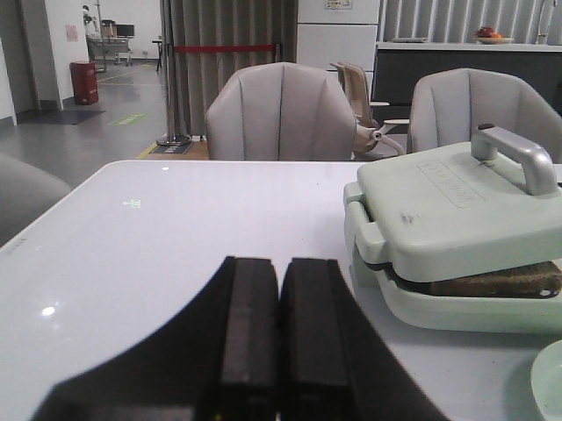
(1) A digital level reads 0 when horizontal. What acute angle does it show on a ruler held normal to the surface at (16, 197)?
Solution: 20°
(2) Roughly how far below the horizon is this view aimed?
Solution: 23°
